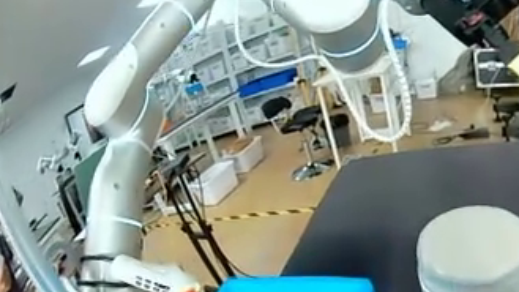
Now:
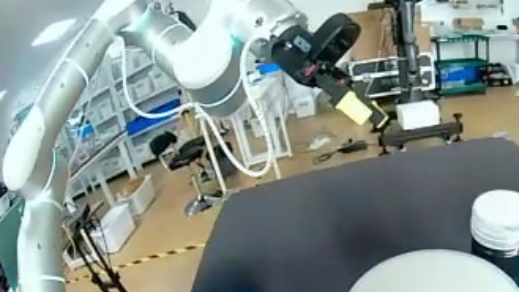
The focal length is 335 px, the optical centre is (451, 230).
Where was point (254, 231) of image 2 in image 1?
[375, 203]
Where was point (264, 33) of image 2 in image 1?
out of view
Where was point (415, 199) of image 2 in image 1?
out of view
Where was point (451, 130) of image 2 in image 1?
out of view
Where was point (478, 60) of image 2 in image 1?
out of view
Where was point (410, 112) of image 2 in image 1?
out of view
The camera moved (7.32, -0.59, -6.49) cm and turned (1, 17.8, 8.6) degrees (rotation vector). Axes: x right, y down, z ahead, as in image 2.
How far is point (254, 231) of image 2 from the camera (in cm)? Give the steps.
Same point in image 1: (375, 203)
Lens distortion: too large to triangulate
Estimated depth ≈ 52.3 cm
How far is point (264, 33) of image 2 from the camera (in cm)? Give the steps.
Same point in image 1: out of view, so can't triangulate
Estimated depth ≈ 34.4 cm
